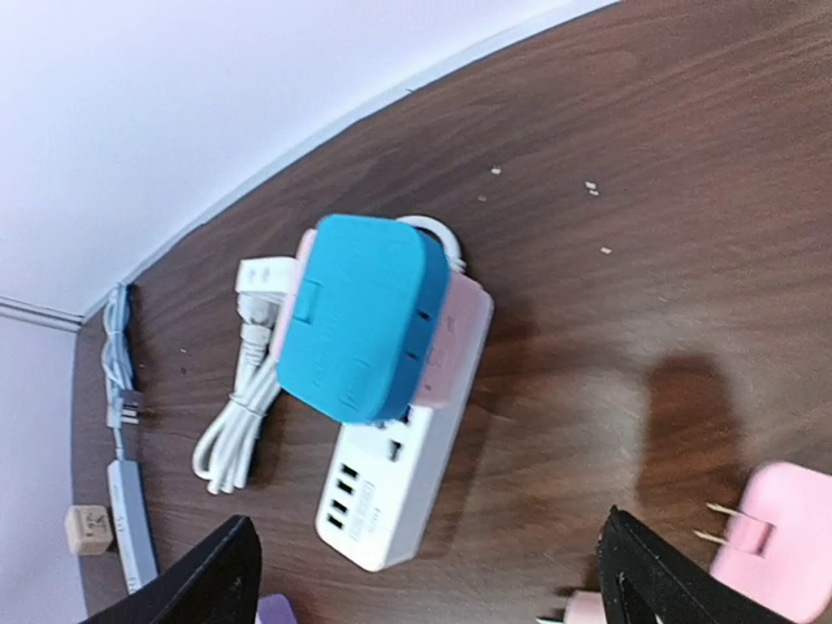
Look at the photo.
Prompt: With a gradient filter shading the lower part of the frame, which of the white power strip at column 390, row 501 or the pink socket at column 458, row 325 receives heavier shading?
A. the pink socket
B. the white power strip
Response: B

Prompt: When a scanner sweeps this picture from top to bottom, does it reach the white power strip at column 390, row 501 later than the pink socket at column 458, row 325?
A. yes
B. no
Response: A

